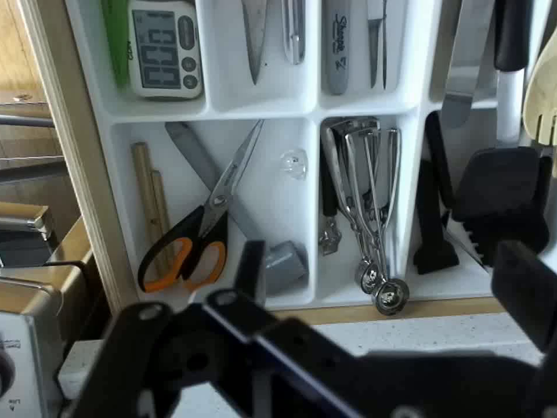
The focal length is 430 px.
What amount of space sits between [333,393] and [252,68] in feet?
1.172

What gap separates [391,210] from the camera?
43.8 centimetres

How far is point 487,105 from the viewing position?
0.389m

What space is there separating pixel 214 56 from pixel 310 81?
0.283 ft

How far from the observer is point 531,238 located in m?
0.474

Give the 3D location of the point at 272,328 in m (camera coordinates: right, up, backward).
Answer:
(-0.001, -0.027, -0.095)

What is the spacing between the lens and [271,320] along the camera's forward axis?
10.0 centimetres

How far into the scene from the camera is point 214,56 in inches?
14.67

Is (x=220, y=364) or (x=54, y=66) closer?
(x=220, y=364)

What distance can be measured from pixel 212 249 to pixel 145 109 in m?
0.160

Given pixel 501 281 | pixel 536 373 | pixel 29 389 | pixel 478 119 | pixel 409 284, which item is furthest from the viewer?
pixel 409 284

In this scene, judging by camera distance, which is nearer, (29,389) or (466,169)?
(29,389)

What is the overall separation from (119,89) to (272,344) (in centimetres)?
35.5

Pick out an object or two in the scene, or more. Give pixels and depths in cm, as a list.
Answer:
- grey utensil (192, 153): 42.0 cm

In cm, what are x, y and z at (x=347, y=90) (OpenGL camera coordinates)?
(6.4, 11.1, -39.5)

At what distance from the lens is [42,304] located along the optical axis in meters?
0.351

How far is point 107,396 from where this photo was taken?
0.272ft

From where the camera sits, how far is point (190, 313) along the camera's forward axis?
0.117 meters
